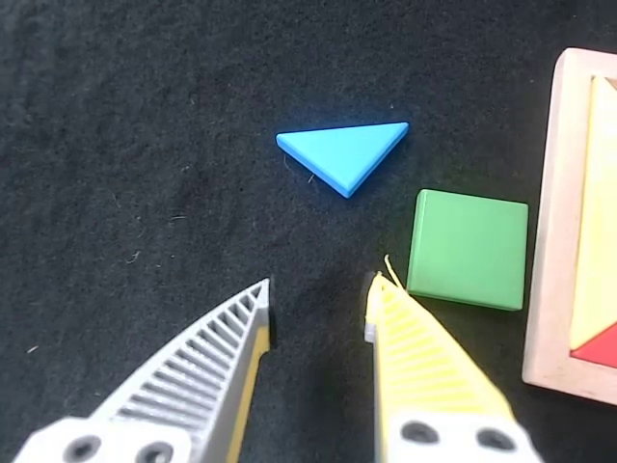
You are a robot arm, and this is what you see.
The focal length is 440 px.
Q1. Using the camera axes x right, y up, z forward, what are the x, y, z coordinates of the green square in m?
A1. 0.056, -0.004, 0.142

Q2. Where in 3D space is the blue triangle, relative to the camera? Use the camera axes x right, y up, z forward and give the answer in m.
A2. 0.016, 0.025, 0.156

